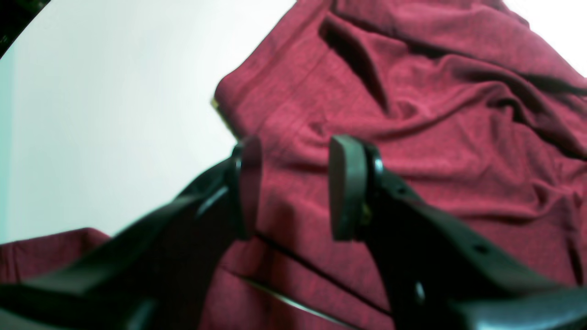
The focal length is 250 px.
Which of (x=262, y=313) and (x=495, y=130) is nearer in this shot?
(x=262, y=313)

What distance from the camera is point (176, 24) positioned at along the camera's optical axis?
192 mm

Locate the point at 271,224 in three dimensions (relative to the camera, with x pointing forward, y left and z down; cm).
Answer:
(15.6, 1.7, 3.6)

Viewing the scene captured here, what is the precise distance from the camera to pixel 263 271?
0.151 metres

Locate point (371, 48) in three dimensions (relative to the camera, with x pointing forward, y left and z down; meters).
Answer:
(0.189, -0.055, -0.091)

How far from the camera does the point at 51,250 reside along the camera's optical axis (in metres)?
0.142

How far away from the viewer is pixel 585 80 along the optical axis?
0.209 meters

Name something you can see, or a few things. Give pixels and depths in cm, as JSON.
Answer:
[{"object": "creased t-shirt", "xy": [435, 92], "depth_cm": 19.6}]

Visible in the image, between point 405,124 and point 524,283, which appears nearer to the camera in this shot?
point 524,283

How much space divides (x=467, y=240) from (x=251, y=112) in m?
0.145

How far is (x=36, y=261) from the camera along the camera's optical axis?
0.459 ft

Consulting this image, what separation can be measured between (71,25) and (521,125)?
0.357 m

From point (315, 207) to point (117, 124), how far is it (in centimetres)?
14.3

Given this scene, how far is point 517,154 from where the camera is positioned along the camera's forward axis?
0.619 ft

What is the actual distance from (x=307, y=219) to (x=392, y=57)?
0.468 feet

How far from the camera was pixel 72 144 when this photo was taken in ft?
0.523

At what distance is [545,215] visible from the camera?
0.184 metres
